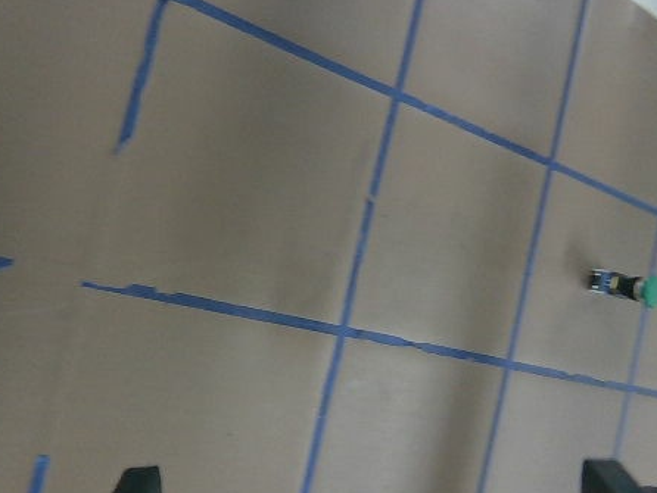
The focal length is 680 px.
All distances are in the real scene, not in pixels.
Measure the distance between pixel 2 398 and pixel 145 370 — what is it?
0.355 feet

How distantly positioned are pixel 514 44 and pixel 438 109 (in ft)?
0.427

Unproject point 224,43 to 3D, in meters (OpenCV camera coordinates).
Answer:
(-0.087, -0.170, 0.565)

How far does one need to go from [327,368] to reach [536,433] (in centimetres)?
32.7

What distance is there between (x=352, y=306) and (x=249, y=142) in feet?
0.632

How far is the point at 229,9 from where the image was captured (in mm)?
564

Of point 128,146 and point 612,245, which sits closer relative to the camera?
point 128,146

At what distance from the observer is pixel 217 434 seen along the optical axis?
603mm

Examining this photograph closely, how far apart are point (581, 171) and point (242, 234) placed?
1.482 ft

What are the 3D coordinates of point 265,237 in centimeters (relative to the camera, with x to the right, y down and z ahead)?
(-5.6, -0.8, 60.8)

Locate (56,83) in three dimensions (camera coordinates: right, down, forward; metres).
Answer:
(-0.201, -0.121, 0.499)

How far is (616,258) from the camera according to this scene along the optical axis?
885 millimetres

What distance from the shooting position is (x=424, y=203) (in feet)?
2.305

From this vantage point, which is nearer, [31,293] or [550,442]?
[31,293]

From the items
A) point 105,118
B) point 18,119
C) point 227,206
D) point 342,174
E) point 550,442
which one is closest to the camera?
point 18,119

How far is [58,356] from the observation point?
1.712 ft

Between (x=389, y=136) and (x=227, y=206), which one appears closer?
(x=227, y=206)

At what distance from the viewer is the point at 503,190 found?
0.762 meters

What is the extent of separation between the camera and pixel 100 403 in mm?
545

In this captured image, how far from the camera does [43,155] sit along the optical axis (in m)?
0.500

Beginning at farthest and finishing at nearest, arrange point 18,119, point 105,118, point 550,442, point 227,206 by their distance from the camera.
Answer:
point 550,442 > point 227,206 > point 105,118 > point 18,119

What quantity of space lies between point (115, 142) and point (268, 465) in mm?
324

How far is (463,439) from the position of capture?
2.533 ft
